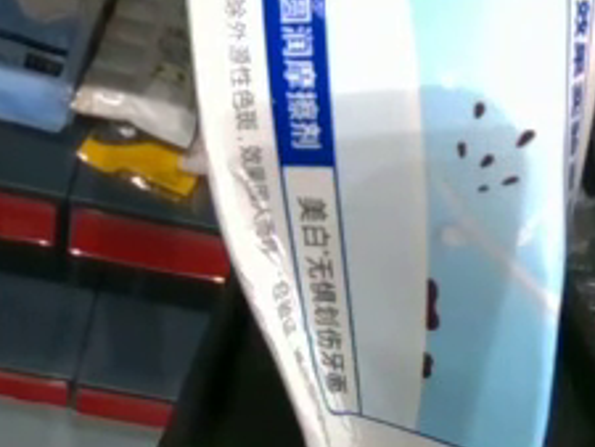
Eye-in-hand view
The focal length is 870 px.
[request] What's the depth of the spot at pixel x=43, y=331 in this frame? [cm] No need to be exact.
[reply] 108 cm
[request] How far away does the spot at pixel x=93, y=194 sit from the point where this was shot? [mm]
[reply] 736 mm
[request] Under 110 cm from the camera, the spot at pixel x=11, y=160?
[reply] yes
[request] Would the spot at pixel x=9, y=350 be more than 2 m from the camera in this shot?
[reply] no
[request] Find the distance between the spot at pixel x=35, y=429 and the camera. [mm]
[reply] 1135 mm
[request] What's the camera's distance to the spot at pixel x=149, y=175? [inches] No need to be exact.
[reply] 29 in
